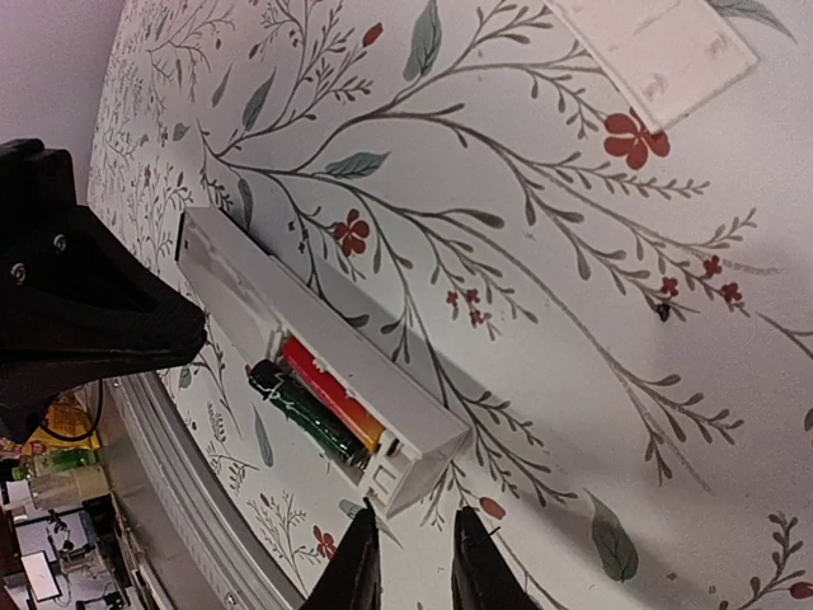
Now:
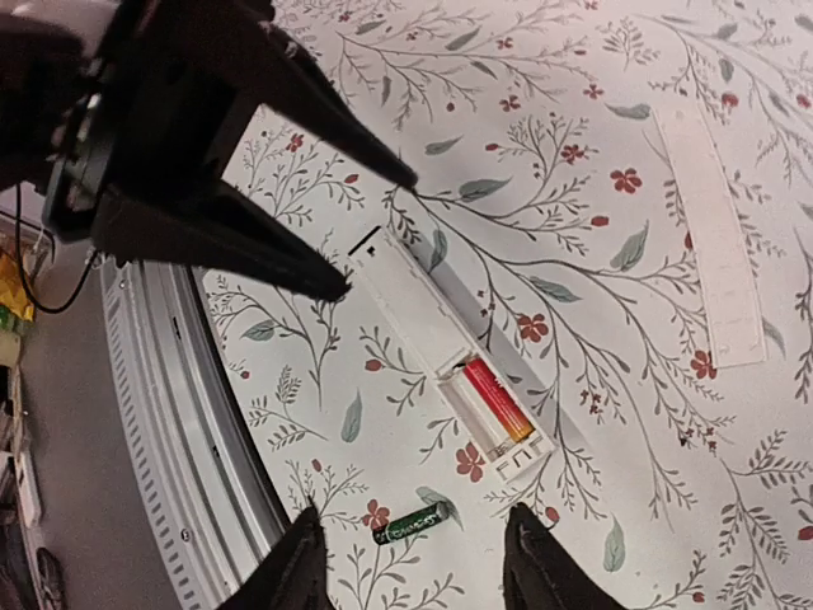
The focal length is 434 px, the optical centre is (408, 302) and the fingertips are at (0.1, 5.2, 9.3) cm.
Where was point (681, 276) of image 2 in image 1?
[513, 18]
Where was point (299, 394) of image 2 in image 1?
[225, 428]
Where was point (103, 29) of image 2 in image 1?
out of view
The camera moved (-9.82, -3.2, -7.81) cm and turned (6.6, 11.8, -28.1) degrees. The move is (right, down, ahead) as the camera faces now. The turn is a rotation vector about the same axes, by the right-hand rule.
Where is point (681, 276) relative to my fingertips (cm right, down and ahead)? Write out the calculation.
Match in image 1: (513, 18)
Lens distortion: too large to triangulate
Depth ~ 18.3 cm
Right of the camera ~ 13.4 cm
Down from the camera ~ -1.3 cm
Offset = (right, down, depth) - fingertips = (13.4, -1.3, 18.3) - (0.1, 5.2, 9.3) = (13.3, -6.5, 9.0) cm
Between the fingers? no
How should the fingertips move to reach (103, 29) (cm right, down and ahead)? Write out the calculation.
Match in image 1: out of view, so can't triangulate
Depth ~ 9.3 cm
Right of the camera ~ -9.5 cm
Down from the camera ~ -8.5 cm
Offset = (right, down, depth) - fingertips = (-9.5, -8.5, 9.3) - (0.1, 5.2, 9.3) = (-9.6, -13.7, 0.0) cm
Between the fingers? no
